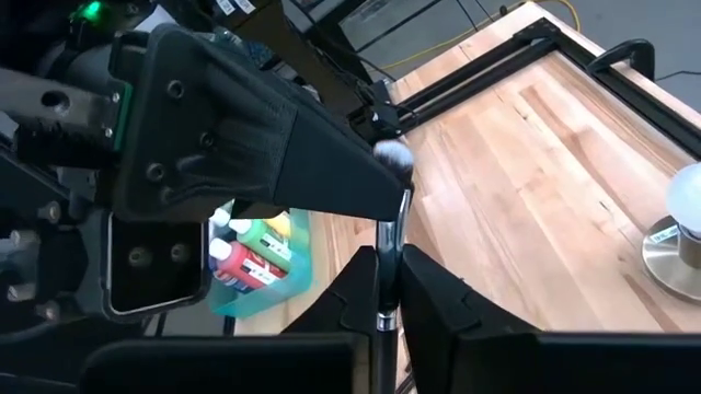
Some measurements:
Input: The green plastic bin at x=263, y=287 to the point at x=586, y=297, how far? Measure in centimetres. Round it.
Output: 45
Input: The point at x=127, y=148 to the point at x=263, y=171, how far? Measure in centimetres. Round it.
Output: 4
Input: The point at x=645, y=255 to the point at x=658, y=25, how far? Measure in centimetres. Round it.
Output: 173
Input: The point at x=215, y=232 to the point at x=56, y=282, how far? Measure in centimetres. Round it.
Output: 45
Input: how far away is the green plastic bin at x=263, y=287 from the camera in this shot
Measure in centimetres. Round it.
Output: 58
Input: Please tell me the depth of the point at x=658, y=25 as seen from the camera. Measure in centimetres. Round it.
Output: 153
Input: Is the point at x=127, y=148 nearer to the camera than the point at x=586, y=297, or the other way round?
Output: point at x=127, y=148
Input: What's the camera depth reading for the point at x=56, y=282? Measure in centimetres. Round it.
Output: 13
